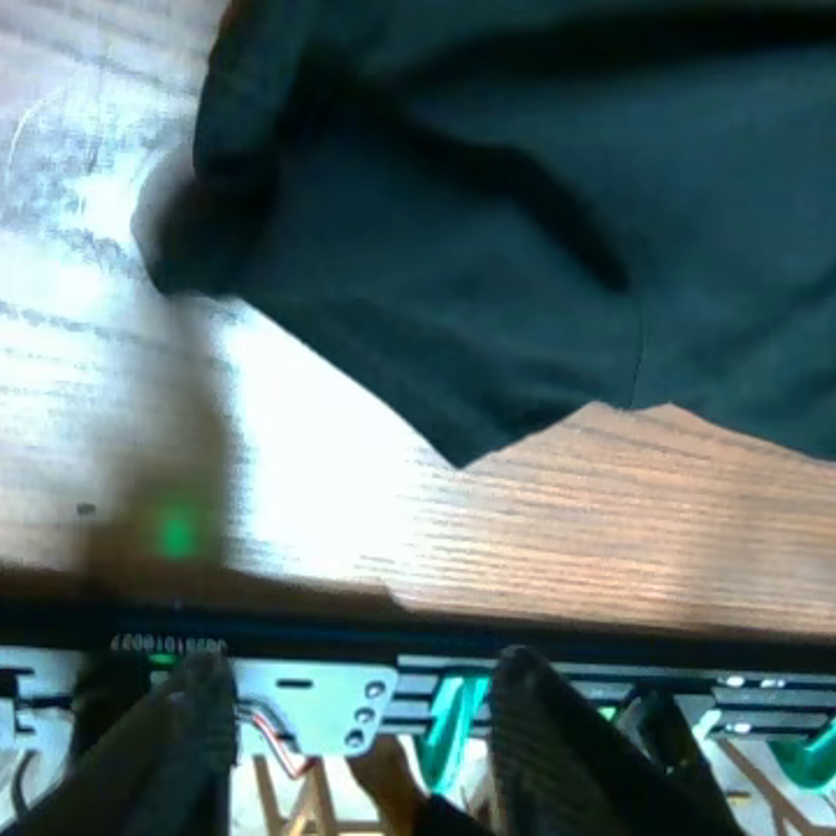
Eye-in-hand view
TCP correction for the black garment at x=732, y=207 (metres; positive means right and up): [0.12, 0.03]
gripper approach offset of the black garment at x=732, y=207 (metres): 0.17
